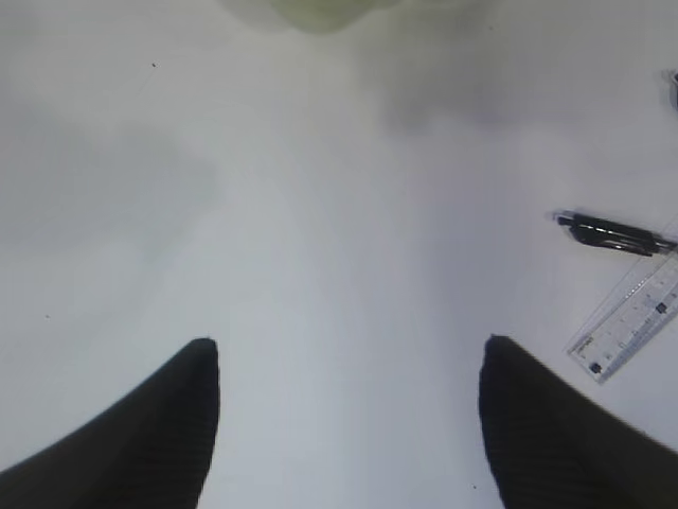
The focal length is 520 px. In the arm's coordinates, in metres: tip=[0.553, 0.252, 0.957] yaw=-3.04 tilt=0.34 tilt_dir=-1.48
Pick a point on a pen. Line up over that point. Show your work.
Pen: pixel (589, 230)
Going straight down, the gripper lands at: (342, 281)
Error right in the picture ≈ 0.140 m
Error up in the picture ≈ 0.032 m
Picture right, in the arm's axes = (cos(yaw), sin(yaw)) = (cos(-3.04), sin(-3.04)) = (-0.995, -0.101)
Picture up, in the arm's axes = (-sin(yaw), cos(yaw)) = (0.101, -0.995)
Move = error right × picture right + error up × picture up = 0.140 × (-0.995, -0.101) + 0.032 × (0.101, -0.995) = (-0.136, -0.046) m
Target = tip + move = (0.553, 0.252) + (-0.136, -0.046) = (0.417, 0.206) m
Distance to move = √((-0.136)² + (-0.046)²) = 0.144 m
Lined up before the move (within 0.02 m)? 0.144 ≥ 0.02, so no
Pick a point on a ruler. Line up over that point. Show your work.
Ruler: pixel (627, 328)
Going straight down, the gripper lands at: (342, 281)
Error right in the picture ≈ 0.165 m
Error up in the picture ≈ -0.024 m
Picture right, in the arm's axes = (cos(yaw), sin(yaw)) = (cos(-3.04), sin(-3.04)) = (-0.995, -0.101)
Picture up, in the arm's axes = (-sin(yaw), cos(yaw)) = (0.101, -0.995)
Move = error right × picture right + error up × picture up = 0.165 × (-0.995, -0.101) + (-0.024) × (0.101, -0.995) = (-0.167, 0.007) m
Target = tip + move = (0.553, 0.252) + (-0.167, 0.007) = (0.386, 0.259) m
Distance to move = √((-0.167)² + 0.007²) = 0.167 m
Lined up before the move (within 0.02 m)? 0.167 ≥ 0.02, so no
